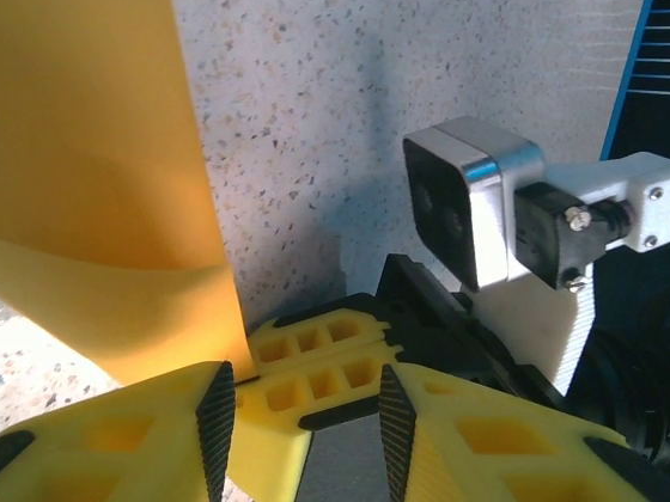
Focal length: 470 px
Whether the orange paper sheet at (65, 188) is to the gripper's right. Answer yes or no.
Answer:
no
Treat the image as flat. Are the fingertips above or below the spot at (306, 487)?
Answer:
Above.
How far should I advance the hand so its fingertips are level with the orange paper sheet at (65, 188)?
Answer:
Roughly 0.028 m.
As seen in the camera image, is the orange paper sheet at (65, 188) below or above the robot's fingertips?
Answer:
Above.
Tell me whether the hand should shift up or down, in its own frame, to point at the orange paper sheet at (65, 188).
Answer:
Up.
